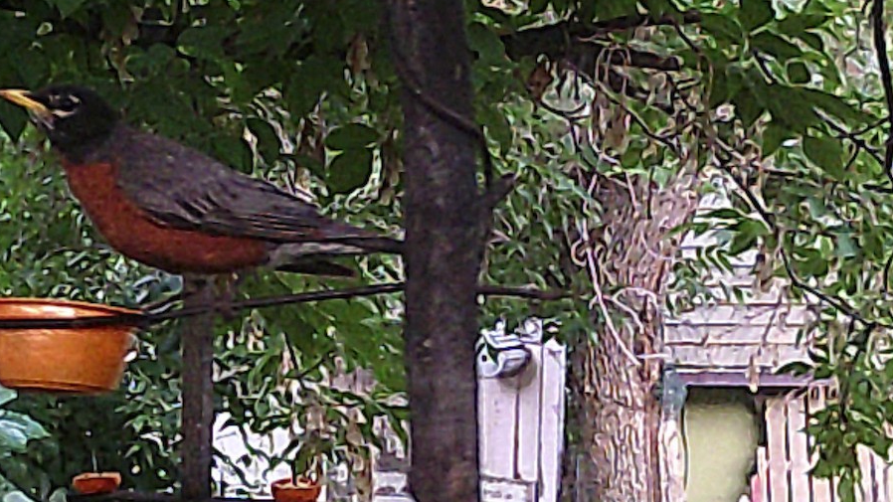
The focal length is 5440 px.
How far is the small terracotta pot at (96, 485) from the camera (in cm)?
276.2
